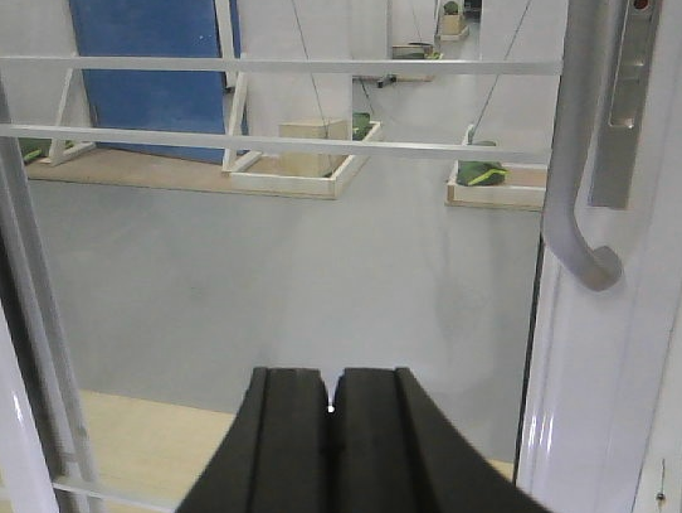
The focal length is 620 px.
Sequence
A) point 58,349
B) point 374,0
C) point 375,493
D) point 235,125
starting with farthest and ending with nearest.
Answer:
1. point 58,349
2. point 235,125
3. point 374,0
4. point 375,493

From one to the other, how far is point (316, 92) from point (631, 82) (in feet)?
0.773

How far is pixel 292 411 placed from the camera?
0.101 m

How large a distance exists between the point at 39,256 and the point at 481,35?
1.765 ft

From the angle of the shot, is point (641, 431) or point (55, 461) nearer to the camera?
point (641, 431)

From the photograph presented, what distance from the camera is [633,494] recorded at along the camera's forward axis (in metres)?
0.579

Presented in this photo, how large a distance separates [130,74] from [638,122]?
1.388 ft

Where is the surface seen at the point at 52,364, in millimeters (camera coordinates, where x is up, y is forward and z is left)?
(-132, 764, 353)

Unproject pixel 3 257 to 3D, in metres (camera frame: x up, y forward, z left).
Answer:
(-0.001, 0.697, 0.378)

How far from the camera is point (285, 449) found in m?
0.091

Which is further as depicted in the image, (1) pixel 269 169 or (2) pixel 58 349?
(2) pixel 58 349

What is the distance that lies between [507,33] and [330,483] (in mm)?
443

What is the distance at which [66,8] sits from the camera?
555 mm

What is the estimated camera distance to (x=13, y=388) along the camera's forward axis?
76.5 centimetres

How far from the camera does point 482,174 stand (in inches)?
20.17

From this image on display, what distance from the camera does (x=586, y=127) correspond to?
42.4 centimetres

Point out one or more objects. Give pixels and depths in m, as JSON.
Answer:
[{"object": "handle", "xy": [574, 155], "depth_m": 0.430}, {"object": "narrow lock plate", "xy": [627, 86], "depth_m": 0.435}, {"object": "blue board", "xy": [146, 101], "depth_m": 0.565}]

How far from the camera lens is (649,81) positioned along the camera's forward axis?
437 millimetres
